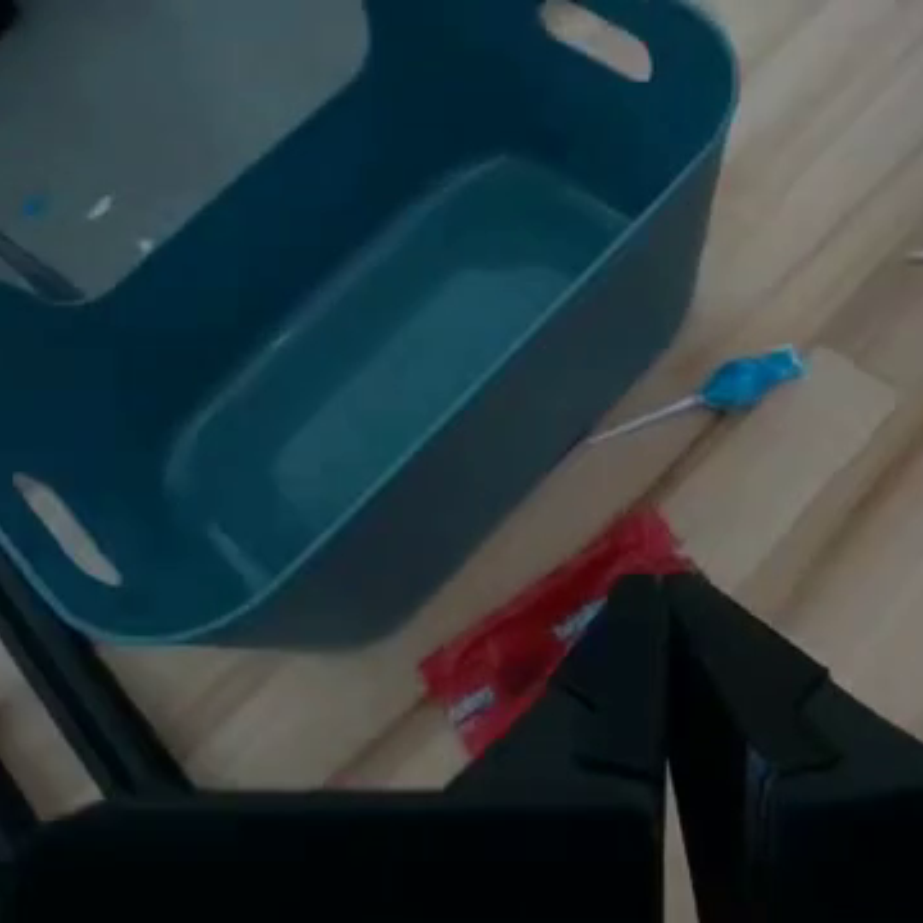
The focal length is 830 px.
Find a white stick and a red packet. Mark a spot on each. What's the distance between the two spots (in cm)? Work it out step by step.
White stick: at (683, 406), depth: about 35.2 cm
Red packet: at (490, 667), depth: about 32.3 cm
Gap in the image plane: about 13.0 cm
Depth gap = 35.2 - 32.3 = 2.9 cm
Total distance = sqrt(gap in the image plane^2 + depth gap^2) = sqrt(13.0^2 + 2.9^2) = 13.3 cm
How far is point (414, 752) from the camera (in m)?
0.316
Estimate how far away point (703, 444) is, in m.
0.345
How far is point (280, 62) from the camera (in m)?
1.727
